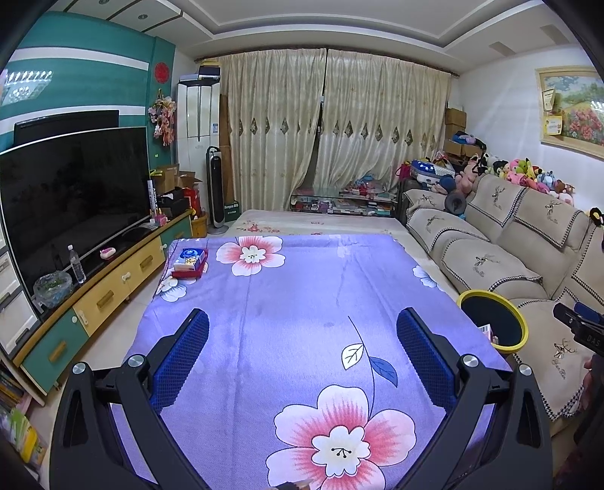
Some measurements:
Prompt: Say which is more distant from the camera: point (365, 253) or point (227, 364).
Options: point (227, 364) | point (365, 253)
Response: point (365, 253)

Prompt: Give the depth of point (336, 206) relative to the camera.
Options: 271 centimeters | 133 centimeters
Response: 271 centimeters

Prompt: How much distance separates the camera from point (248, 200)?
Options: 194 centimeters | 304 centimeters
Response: 304 centimeters

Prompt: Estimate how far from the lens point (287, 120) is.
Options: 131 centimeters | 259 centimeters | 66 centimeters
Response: 259 centimeters

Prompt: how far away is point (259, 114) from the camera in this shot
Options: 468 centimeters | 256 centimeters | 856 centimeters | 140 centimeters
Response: 256 centimeters

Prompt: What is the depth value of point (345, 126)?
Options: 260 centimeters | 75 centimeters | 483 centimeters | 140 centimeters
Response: 260 centimeters

